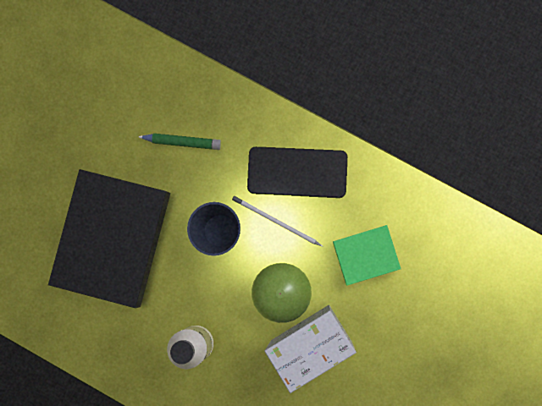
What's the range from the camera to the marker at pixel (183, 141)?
1.25 m
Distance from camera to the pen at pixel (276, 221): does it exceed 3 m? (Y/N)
N
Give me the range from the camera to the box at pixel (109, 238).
1.23 m
